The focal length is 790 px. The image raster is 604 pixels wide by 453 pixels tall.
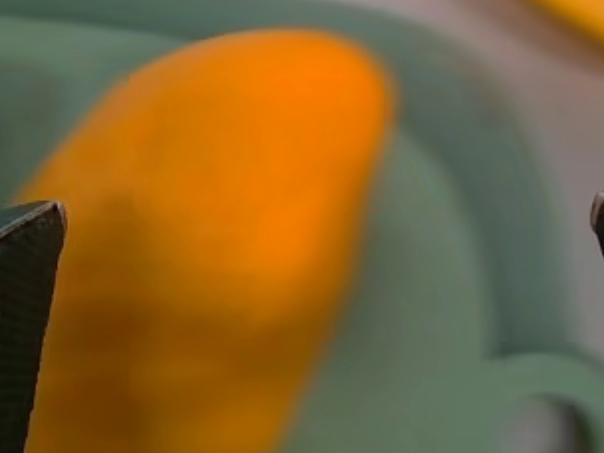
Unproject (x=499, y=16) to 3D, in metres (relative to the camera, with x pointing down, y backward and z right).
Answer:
(-0.050, -0.187, 0.047)

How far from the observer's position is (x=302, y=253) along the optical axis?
11.7 cm

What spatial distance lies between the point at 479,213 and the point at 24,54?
0.118 meters

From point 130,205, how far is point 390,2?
103mm

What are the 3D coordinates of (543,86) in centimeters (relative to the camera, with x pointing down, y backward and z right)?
(-3.1, -17.7, 5.4)

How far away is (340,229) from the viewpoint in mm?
123

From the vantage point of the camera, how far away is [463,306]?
151 millimetres

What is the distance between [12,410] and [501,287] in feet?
0.322

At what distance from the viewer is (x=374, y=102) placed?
0.133 m

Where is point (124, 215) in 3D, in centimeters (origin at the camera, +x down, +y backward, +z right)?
(-0.2, -11.4, -2.6)

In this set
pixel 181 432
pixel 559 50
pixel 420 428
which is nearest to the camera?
pixel 181 432

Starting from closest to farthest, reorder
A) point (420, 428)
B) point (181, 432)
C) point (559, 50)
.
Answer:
point (181, 432), point (420, 428), point (559, 50)

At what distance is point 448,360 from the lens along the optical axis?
0.482ft

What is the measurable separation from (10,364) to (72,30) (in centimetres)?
13.3

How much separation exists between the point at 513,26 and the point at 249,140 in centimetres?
9.5

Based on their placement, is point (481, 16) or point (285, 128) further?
point (481, 16)

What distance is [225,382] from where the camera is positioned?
4.41 inches

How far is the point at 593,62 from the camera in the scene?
0.180m

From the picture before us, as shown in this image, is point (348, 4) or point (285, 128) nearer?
point (285, 128)

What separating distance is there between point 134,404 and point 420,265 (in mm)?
68

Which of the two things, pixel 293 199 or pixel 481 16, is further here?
pixel 481 16

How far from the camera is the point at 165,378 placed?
109 mm

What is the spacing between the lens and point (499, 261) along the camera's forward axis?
154 mm
